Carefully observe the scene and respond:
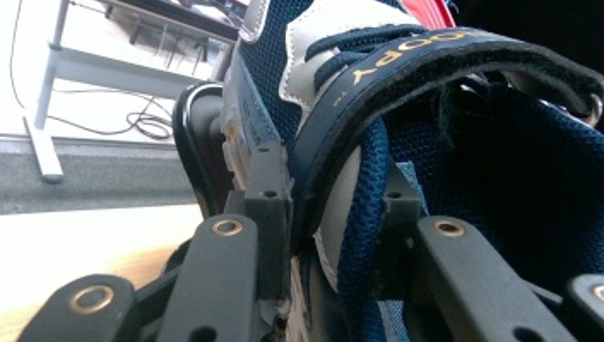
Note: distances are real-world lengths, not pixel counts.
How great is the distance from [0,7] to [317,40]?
185.6 centimetres

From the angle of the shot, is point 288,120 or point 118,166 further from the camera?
point 118,166

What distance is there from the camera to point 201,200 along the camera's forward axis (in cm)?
33.9

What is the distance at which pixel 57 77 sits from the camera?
4.986 ft

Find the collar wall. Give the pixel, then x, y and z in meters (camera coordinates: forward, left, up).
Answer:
[363, 216], at (0.083, -0.014, -0.010)

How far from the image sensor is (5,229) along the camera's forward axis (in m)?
0.394

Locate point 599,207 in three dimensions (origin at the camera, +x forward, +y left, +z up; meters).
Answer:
(0.104, -0.083, -0.010)

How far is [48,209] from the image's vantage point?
4.124 ft

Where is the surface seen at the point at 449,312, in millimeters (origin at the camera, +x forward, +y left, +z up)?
(61, -24, -23)

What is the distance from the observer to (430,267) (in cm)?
7.0

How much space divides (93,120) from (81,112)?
0.247 ft

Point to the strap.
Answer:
[408, 53]

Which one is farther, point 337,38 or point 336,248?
point 337,38

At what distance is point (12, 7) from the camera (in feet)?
4.747

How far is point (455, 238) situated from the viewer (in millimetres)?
73

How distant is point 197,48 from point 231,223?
2262 mm

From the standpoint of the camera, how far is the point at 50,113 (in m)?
1.723

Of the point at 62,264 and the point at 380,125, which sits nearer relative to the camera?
the point at 380,125

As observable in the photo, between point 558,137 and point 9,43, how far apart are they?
1.970m
